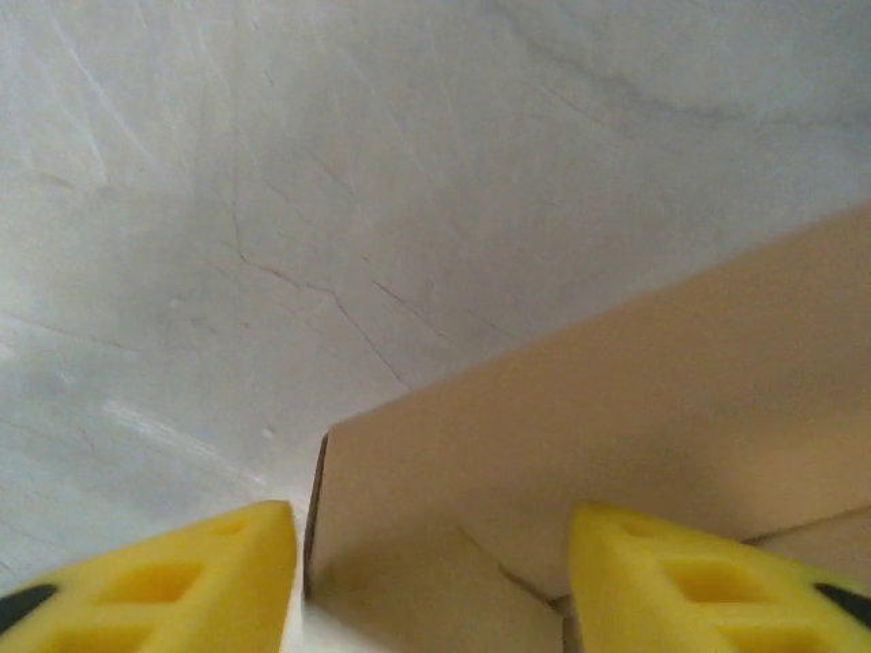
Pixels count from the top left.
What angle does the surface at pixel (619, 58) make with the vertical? 90 degrees.
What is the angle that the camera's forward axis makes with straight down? 21 degrees.
